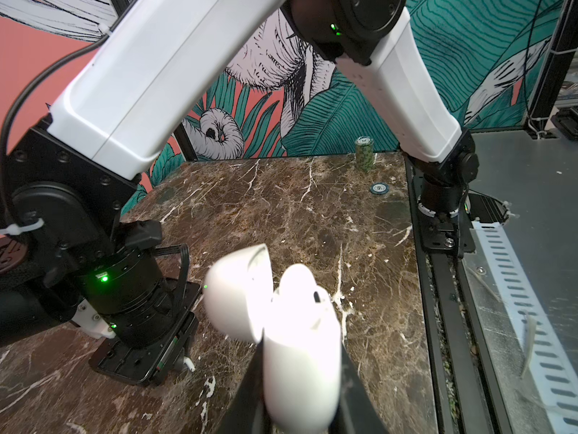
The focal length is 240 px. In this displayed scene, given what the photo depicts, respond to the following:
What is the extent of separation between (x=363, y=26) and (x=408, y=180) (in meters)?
0.41

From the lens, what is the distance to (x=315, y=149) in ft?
2.55

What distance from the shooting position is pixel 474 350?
274 mm

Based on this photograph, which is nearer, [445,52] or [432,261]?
[432,261]

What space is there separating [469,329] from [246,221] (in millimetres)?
416

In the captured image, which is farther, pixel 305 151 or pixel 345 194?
pixel 305 151

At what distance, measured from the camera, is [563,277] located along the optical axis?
11.89 inches

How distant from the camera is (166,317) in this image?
25.2 cm

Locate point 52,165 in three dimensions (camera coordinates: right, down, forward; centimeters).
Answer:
(-13.4, -2.7, 14.3)

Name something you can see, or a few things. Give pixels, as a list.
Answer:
- case (297, 338)

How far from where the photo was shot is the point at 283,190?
59.5cm

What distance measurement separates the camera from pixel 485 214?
403mm

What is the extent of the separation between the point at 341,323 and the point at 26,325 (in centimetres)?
30.3

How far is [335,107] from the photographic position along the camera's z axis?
0.68 meters

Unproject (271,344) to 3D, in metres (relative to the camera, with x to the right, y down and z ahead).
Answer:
(-0.004, 0.029, 0.060)

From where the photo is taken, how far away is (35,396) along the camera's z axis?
1.151 feet

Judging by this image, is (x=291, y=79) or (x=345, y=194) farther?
(x=291, y=79)

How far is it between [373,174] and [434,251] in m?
0.24
